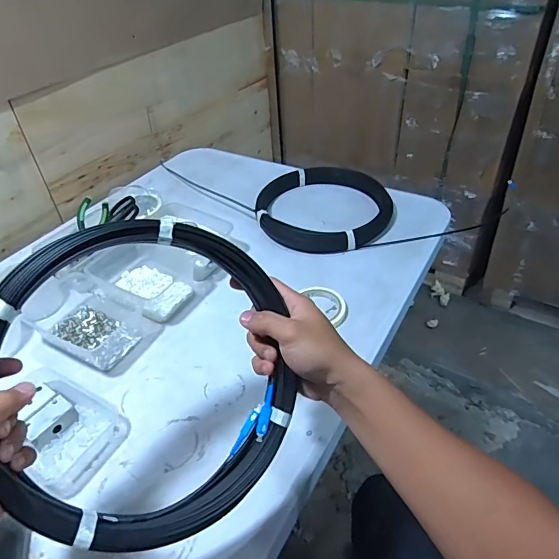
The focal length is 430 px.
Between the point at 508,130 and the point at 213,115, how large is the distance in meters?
0.93

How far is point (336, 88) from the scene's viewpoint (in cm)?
149.7

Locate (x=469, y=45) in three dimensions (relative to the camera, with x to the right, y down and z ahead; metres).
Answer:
(0.526, -0.649, 1.180)

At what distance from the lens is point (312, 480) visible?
0.52 m

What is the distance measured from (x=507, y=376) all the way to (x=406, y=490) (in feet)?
3.90

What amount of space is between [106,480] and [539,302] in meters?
1.52

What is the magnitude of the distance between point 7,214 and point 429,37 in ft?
3.99

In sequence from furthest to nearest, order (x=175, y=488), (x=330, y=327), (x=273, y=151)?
(x=273, y=151), (x=175, y=488), (x=330, y=327)

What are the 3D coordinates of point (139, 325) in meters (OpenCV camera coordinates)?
(-0.236, 0.077, 0.720)

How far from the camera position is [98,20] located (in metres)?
0.98

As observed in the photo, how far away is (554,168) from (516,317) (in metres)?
0.58

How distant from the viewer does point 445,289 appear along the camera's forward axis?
170.8cm

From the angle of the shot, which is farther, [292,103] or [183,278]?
[292,103]

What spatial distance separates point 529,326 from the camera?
1.57 metres

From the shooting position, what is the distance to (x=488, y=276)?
5.271 feet

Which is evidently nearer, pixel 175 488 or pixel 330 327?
pixel 330 327

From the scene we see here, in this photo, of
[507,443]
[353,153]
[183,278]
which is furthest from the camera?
[353,153]

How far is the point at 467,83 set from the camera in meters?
1.28

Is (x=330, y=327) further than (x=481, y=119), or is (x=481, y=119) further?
(x=481, y=119)

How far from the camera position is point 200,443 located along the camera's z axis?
55.1 cm

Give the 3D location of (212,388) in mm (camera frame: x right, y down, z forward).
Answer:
(-97, 156, 616)

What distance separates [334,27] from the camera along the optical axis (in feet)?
4.48

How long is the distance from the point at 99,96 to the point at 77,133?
11.3cm
